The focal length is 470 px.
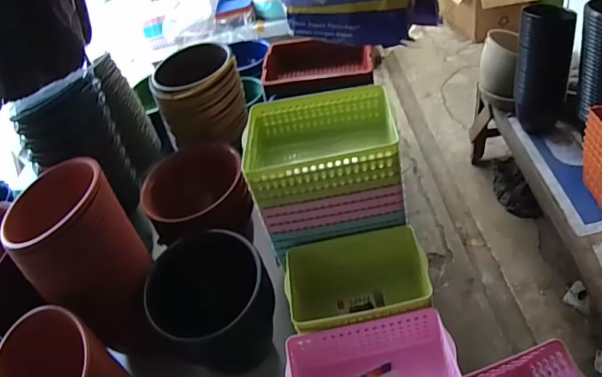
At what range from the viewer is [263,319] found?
3.737 ft

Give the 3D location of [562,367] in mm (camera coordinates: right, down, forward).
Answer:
(305, 226, 483)

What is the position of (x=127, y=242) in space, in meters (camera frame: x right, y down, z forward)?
(-0.430, 0.124, 1.086)

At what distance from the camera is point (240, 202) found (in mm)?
1305

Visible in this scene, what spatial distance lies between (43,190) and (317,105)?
0.692m

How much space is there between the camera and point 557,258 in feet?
5.650

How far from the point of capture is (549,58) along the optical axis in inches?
55.42

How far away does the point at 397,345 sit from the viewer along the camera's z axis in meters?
0.813

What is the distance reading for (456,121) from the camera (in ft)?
8.204

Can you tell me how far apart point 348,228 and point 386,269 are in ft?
0.361

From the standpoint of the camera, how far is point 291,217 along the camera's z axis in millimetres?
904

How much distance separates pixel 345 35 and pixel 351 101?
44.8 centimetres

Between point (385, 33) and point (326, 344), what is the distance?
547 millimetres

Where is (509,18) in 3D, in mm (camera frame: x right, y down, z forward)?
(1388, -1201, 2898)

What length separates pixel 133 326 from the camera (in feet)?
3.986

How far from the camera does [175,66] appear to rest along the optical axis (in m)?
1.363
